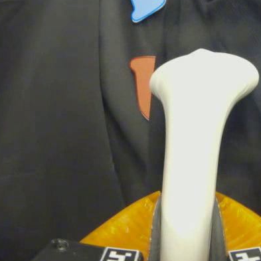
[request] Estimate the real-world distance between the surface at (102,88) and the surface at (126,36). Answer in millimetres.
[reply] approximately 280 mm
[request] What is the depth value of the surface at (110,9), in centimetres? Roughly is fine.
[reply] approximately 80 cm
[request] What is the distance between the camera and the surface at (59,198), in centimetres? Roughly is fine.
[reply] approximately 89 cm
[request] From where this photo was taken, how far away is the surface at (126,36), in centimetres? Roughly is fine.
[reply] approximately 83 cm
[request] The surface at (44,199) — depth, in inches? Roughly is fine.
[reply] approximately 33 in
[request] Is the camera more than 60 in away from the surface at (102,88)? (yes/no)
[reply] no
